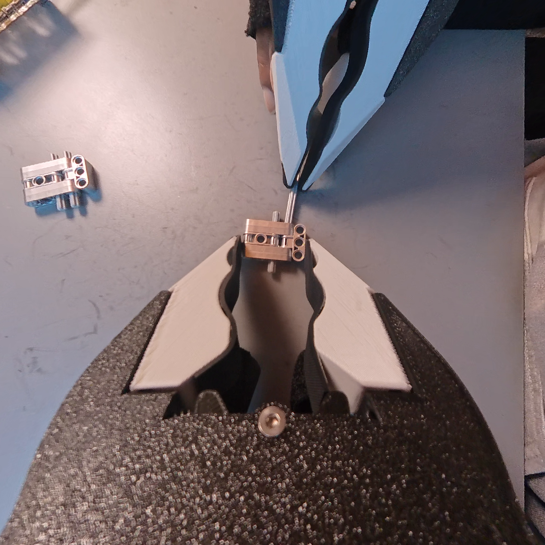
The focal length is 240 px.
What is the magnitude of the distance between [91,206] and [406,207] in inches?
8.11

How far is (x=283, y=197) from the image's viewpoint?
16.1cm

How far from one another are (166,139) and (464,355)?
23.6 centimetres

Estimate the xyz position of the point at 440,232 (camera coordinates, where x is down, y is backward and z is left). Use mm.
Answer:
(-27, -158, -112)

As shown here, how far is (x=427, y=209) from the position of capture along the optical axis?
0.527 feet

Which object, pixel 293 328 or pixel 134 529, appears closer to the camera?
pixel 134 529

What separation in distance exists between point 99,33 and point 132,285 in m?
0.20

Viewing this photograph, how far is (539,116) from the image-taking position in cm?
22.6

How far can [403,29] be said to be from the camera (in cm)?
11.1

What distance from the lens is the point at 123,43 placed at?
0.18m

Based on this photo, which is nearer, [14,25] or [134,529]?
[134,529]

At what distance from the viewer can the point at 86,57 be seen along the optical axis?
6.95 inches

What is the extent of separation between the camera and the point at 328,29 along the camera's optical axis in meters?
0.11

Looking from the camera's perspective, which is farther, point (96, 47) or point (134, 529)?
point (96, 47)

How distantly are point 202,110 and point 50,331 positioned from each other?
0.17 meters

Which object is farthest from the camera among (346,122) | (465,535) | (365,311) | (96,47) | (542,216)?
(96,47)

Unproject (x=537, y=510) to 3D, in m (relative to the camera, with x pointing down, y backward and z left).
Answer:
(0.128, -0.130, -0.143)

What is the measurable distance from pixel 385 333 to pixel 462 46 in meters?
0.25

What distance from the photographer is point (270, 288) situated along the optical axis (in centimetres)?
15.0

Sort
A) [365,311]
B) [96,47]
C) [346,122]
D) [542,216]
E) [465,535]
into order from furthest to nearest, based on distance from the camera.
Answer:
[96,47] → [542,216] → [346,122] → [365,311] → [465,535]

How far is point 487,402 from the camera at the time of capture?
13.9cm

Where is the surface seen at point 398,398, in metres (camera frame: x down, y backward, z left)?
(0.032, -0.061, -0.032)

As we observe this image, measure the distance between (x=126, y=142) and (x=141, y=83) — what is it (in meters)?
0.05
